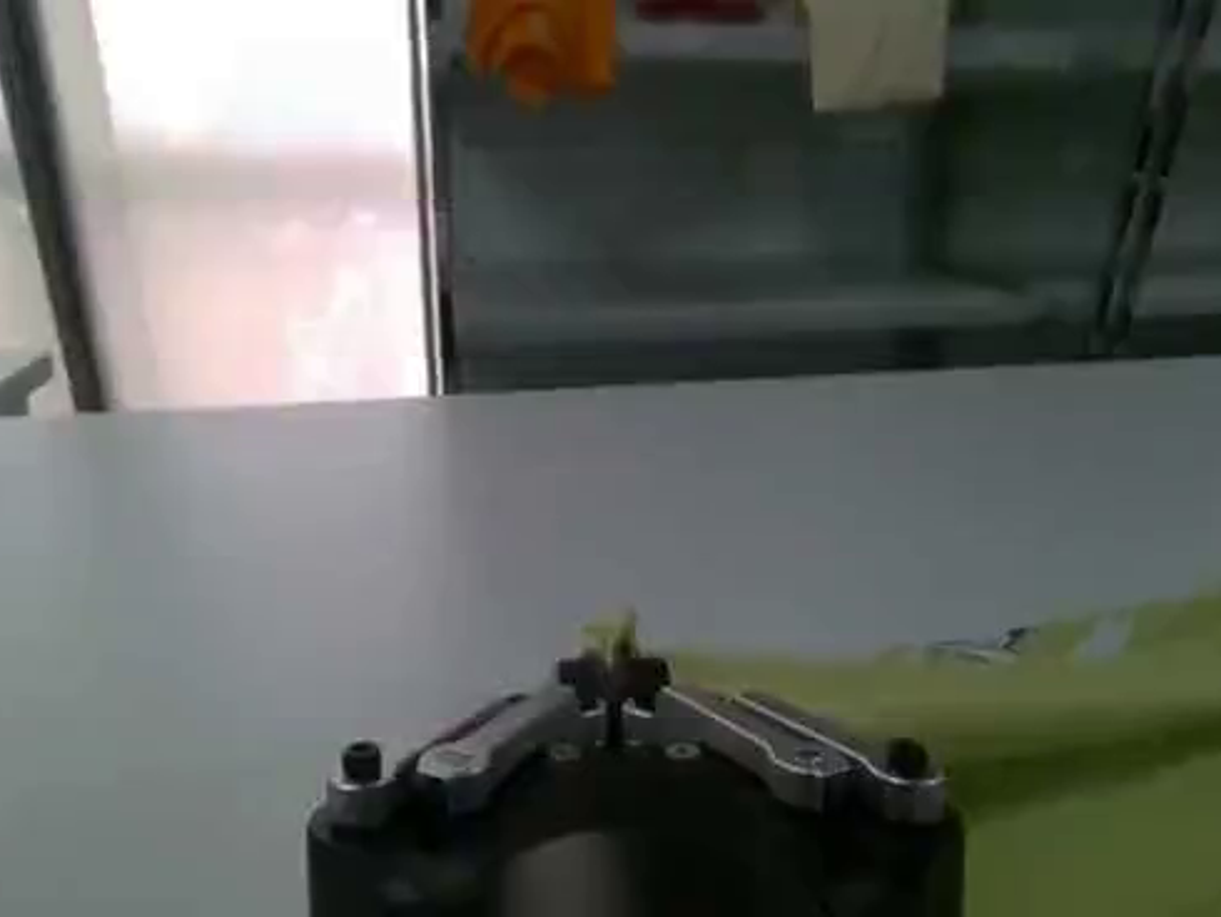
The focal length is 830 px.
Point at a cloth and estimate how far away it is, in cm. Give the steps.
Location: (541, 43)
Edges: (467, 53), (614, 53)
Span in the image = 614 - 467 = 147 px
Real span ≈ 18.1 cm
Distance = focal length × real span / span in the image = 830 × 18.1 / 147 = 102.2 cm
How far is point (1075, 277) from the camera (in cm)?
127.4
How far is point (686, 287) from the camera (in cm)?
129.0
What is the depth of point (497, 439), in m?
0.513
